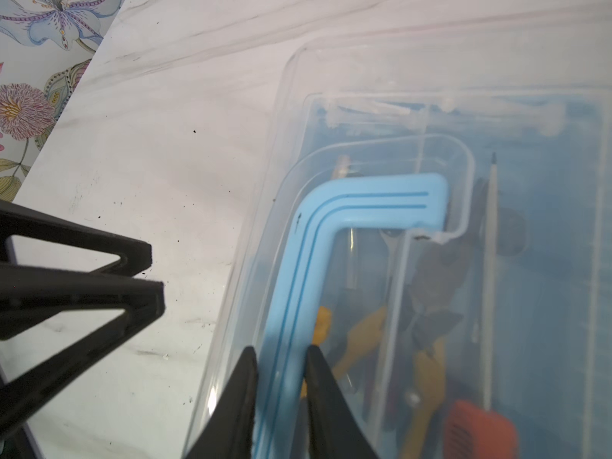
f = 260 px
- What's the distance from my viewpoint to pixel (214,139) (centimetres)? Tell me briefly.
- Looking through the camera, pixel (214,139) is about 28.5 centimetres away.
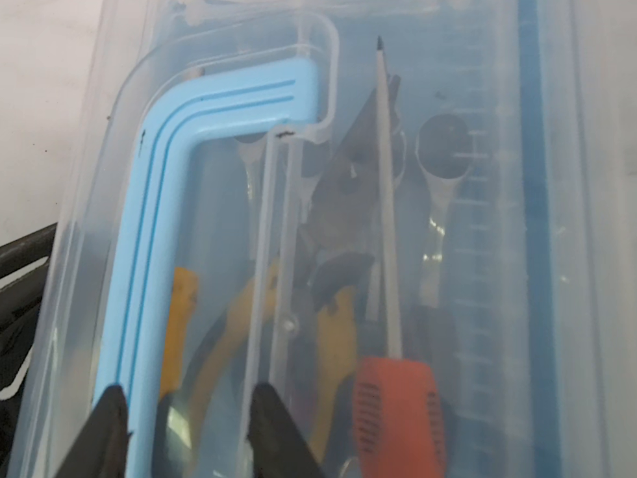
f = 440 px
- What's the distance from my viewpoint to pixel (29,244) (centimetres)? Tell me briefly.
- Looking through the camera, pixel (29,244) is about 14.7 centimetres away.
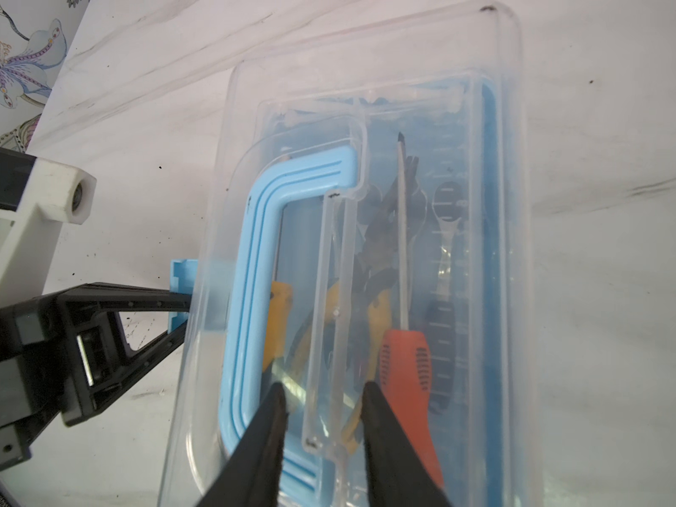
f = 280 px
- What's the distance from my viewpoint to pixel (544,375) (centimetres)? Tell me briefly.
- Looking through the camera, pixel (544,375) is about 19.6 centimetres away.
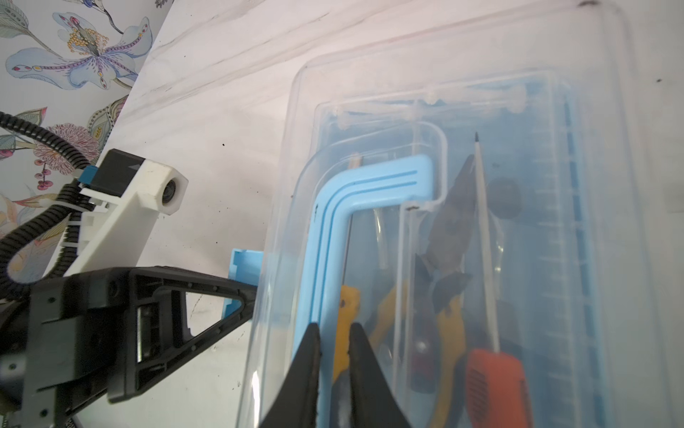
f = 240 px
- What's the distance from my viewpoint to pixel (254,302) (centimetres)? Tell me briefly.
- Looking through the camera, pixel (254,302) is about 17.0 centimetres away.
